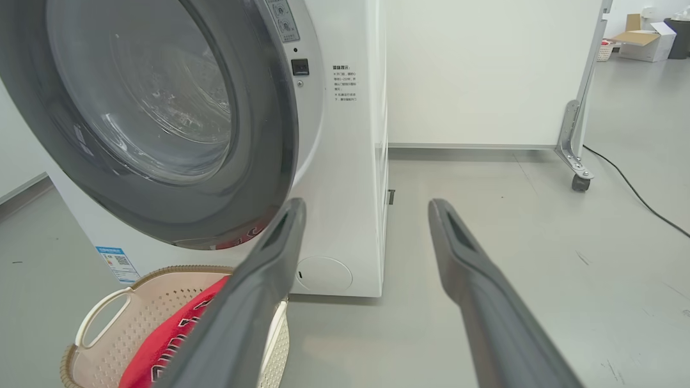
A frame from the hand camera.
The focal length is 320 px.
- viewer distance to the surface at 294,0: 36.0 cm
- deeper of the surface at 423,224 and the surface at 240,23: the surface at 423,224
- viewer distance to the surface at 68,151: 48.1 cm
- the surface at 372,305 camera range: 60.4 cm
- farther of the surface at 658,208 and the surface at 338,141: the surface at 658,208
